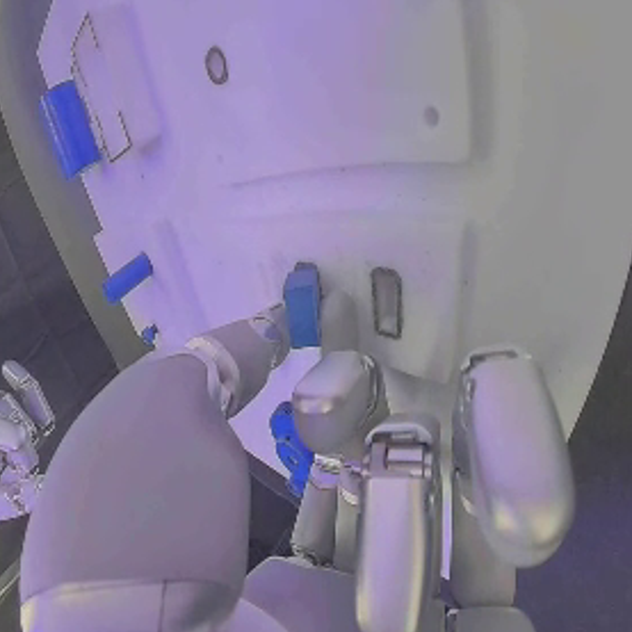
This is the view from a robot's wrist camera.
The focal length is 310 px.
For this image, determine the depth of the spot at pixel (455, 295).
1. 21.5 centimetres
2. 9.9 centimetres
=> 2.
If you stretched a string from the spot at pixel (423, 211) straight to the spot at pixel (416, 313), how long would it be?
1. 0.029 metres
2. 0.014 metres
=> 1.
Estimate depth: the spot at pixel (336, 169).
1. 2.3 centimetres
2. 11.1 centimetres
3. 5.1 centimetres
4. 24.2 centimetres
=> 2.
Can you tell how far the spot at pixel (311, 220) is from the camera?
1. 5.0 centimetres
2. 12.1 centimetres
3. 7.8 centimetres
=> 2.
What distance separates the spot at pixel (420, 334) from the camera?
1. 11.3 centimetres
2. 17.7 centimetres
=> 1.
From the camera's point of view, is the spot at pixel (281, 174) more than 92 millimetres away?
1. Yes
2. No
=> 1.
